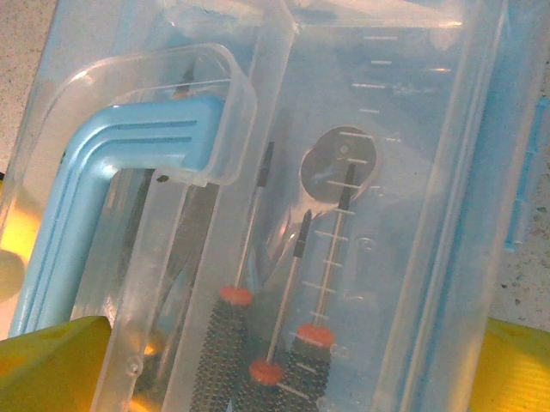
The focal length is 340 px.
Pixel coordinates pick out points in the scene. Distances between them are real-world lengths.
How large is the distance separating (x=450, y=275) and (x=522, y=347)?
2.5 centimetres

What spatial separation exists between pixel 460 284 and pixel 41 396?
0.104 meters

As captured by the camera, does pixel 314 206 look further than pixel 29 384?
Yes

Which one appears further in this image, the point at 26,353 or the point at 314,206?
the point at 314,206

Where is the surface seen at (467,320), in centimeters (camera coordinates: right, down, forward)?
(5.0, 2.9, 8.7)

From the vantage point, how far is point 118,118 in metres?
0.113

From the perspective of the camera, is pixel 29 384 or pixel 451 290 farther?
pixel 451 290

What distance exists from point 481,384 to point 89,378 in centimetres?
10.1

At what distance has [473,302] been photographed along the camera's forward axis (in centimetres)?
8.8

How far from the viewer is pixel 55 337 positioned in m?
0.078

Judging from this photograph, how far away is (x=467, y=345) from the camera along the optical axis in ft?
0.279

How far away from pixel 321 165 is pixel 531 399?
0.357 ft

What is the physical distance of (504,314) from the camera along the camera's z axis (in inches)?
5.92

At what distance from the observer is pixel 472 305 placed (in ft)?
0.289

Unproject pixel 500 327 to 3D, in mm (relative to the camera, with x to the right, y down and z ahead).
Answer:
(55, 29, 81)

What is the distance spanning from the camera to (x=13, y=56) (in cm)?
32.7

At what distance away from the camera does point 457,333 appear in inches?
3.44

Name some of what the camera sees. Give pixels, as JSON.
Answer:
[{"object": "clear lid", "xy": [412, 172]}]
